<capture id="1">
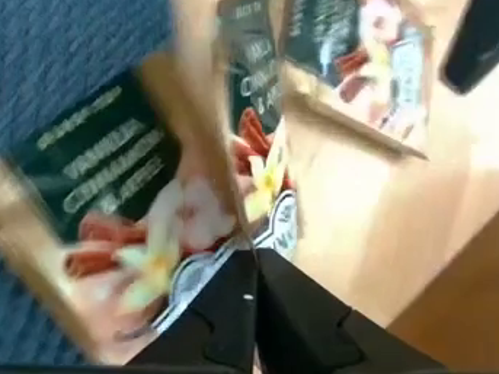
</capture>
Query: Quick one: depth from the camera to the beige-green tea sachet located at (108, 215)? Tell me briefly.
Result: 11.0 cm.
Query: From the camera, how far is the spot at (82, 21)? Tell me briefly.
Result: 11.4 cm.
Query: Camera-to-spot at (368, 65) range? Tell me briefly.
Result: Roughly 17.5 cm.
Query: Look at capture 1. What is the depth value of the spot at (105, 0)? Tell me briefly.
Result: The camera is 11.8 cm from the spot at (105, 0).
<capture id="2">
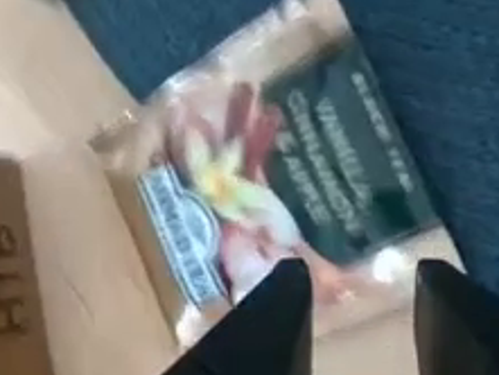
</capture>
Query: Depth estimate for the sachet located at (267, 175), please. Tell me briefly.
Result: Somewhere near 16.1 cm.
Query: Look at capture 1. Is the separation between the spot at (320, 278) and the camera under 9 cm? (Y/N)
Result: N.
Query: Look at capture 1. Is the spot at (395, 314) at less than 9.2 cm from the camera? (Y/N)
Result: N.
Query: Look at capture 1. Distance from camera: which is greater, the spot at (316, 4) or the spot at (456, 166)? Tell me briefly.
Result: The more distant is the spot at (456, 166).
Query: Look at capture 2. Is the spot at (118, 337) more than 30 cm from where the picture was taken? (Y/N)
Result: N.
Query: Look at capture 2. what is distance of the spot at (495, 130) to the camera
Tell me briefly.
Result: Approximately 13.7 cm.
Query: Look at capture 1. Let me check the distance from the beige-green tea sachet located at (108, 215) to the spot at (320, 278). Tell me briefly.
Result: They're about 8.1 cm apart.
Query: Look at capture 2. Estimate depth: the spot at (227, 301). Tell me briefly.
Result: It's about 17.1 cm away.
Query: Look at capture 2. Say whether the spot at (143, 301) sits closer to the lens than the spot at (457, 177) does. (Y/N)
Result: N.
